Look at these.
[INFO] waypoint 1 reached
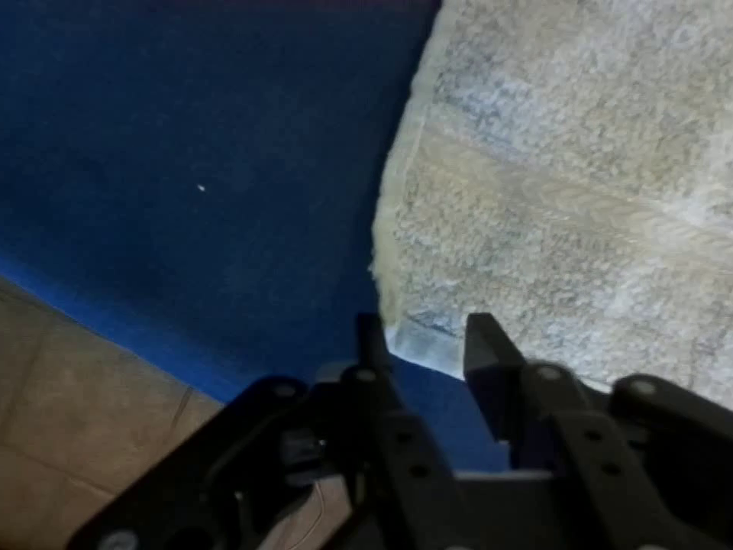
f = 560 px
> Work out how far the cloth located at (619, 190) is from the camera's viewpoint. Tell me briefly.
Depth: 0.183 m.
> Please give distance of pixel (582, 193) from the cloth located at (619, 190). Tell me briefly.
My estimate is 0.012 m.
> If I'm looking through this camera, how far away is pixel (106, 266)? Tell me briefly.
Its depth is about 0.169 m.
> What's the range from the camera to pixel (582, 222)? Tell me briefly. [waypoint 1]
It's roughly 0.183 m from the lens.
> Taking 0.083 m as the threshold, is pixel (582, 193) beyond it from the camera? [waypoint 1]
yes
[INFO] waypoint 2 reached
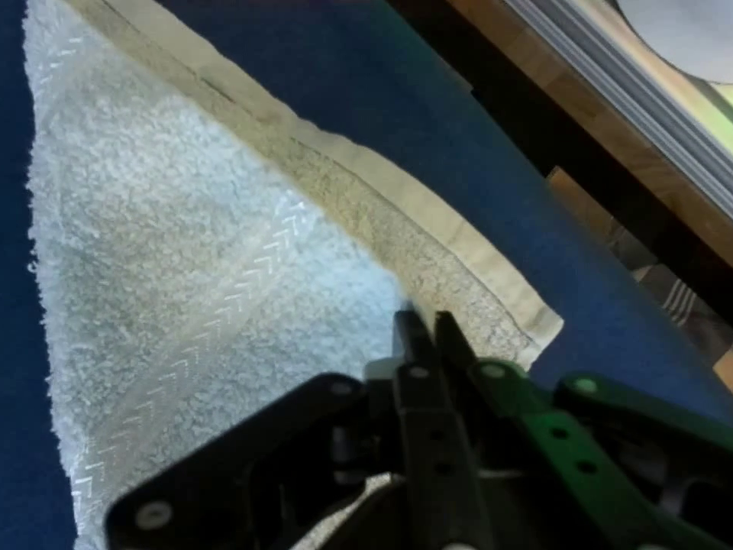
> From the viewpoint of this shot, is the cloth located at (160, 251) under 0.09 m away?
no
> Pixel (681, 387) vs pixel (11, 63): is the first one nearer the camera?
no
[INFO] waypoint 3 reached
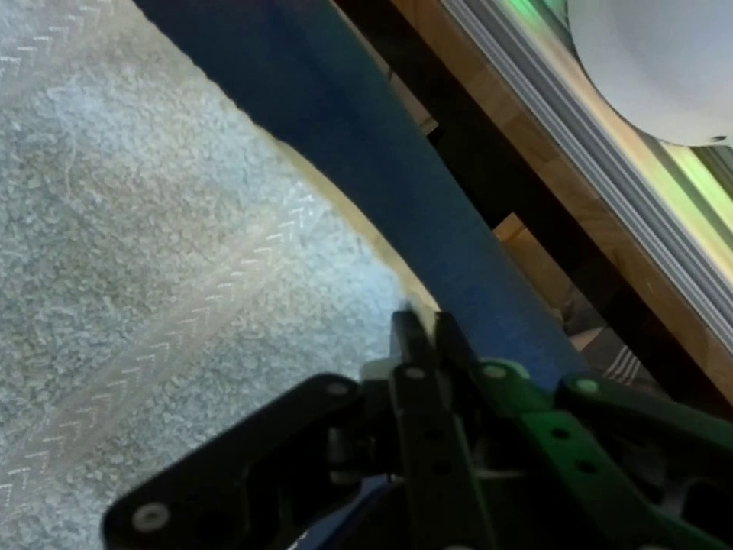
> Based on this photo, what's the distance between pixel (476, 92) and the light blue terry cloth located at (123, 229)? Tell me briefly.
Roughly 0.273 m.
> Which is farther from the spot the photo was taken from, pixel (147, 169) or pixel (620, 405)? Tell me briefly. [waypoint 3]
It would be pixel (147, 169).
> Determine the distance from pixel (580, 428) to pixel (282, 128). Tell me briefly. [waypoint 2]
About 0.152 m, straight-line.
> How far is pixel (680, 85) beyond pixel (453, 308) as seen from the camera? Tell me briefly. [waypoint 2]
It's 0.117 m farther away.
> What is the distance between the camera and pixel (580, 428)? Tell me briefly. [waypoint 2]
That's 0.103 m.
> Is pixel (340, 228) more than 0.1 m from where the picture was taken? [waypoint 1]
yes
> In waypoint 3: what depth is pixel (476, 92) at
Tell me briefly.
That's 0.380 m.
